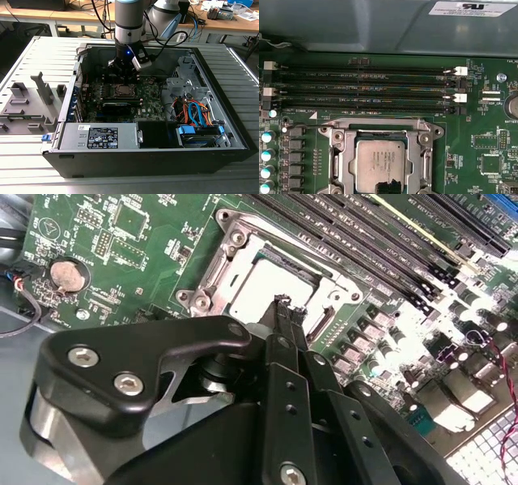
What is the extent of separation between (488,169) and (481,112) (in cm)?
4.8

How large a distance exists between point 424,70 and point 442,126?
49 mm

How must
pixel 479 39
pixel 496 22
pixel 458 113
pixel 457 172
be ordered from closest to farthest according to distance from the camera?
pixel 496 22, pixel 479 39, pixel 458 113, pixel 457 172

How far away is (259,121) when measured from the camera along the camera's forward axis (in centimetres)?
20.2

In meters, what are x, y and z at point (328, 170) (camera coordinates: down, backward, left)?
(0.060, -0.208, 0.050)

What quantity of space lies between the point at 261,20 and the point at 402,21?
77 mm

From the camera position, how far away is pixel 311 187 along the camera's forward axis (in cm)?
20.7

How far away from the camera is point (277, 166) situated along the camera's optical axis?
205 mm

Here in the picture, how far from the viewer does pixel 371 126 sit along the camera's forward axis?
0.208 meters

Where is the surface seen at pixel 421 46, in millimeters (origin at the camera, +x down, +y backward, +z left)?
(-37, -184, -23)

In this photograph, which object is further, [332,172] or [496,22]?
[332,172]

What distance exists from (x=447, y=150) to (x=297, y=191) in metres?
0.126

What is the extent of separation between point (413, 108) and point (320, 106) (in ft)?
0.251

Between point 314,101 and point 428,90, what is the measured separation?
0.308 ft

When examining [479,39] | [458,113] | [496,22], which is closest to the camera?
[496,22]

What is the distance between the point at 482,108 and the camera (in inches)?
8.55

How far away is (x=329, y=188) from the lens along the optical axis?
202 millimetres

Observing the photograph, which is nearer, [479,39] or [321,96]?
[479,39]

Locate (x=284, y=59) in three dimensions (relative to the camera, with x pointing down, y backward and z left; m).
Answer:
(-0.031, -0.203, 0.086)

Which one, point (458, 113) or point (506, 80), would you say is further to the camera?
point (506, 80)

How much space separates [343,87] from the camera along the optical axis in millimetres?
206

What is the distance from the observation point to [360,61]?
207 millimetres

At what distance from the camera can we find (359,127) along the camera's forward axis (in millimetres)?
207
